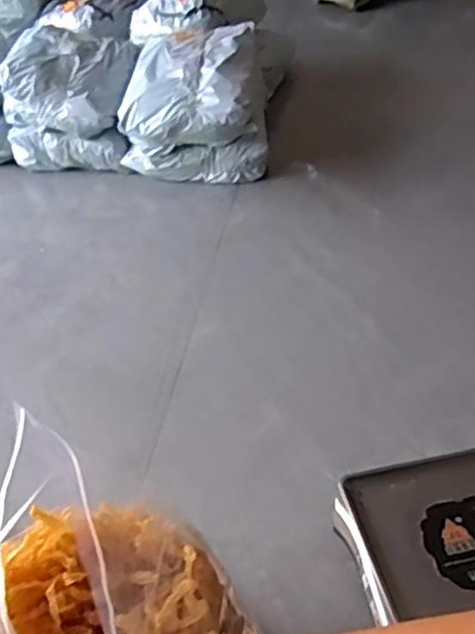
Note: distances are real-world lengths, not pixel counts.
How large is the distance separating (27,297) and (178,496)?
590 millimetres

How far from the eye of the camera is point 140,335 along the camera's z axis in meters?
1.249

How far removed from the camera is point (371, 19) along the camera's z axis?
2.399 metres

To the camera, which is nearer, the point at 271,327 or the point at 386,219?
the point at 271,327

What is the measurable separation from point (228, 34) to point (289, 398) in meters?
0.977

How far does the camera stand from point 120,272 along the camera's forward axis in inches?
54.99

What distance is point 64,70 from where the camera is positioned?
158.7cm

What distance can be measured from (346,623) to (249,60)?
1221 mm

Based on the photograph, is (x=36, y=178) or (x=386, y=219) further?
(x=36, y=178)

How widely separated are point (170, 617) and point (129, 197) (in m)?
1.281

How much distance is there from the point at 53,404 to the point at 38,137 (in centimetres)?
78.9

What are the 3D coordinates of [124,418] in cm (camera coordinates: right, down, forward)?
(-19.1, 17.2, 111.0)

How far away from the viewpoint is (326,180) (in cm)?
168.1

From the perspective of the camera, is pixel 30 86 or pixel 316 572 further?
pixel 30 86

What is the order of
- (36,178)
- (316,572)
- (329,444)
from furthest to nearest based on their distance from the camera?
1. (36,178)
2. (329,444)
3. (316,572)

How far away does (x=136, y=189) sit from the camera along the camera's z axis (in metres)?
1.663

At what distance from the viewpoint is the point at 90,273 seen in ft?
4.632

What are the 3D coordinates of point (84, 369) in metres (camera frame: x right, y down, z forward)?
(-0.279, 0.096, 1.198)

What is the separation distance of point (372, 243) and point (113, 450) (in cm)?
72.4

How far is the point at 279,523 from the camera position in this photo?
37.99 inches

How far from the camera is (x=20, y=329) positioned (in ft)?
4.207

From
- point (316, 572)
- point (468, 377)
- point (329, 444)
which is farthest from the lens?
point (468, 377)

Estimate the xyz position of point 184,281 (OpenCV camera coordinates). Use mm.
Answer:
(-106, -69, 1334)
